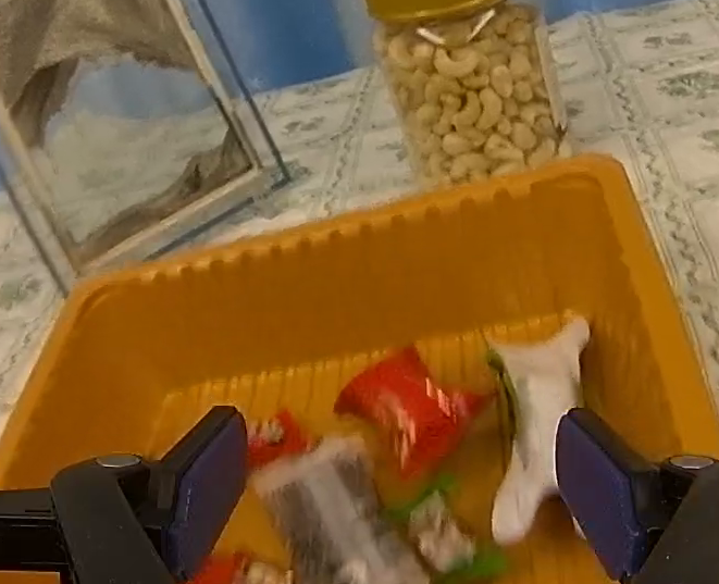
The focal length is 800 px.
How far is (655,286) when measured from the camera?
0.270 m

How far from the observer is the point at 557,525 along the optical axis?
273mm

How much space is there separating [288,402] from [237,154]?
218mm

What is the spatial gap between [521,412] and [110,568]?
0.782ft

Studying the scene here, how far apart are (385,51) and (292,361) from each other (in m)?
0.183

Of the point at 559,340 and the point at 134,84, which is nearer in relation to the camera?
the point at 559,340

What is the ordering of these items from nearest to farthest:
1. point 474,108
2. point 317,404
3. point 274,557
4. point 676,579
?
point 676,579 < point 274,557 < point 317,404 < point 474,108

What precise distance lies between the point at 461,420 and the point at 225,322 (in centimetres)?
14.2

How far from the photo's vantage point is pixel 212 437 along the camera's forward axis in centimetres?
11.8

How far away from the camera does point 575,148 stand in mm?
483

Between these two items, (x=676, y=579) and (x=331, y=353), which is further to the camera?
(x=331, y=353)

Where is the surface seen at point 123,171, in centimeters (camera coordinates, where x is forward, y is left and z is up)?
(50.8, 15.3, 7.6)

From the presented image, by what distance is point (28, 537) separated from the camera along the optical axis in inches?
3.42

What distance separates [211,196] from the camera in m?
0.533

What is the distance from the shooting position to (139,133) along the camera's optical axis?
510 mm

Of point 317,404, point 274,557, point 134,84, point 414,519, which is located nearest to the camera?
point 414,519

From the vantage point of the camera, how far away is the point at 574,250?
0.348 meters

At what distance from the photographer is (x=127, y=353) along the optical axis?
1.323 feet

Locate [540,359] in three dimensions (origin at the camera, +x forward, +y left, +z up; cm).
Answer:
(32.1, -7.2, -2.8)

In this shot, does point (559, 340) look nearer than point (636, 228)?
No

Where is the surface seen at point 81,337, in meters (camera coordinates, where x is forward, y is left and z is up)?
(0.380, 0.135, -0.023)

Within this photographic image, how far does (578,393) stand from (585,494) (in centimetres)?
20.2

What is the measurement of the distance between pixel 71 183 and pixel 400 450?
11.85 inches
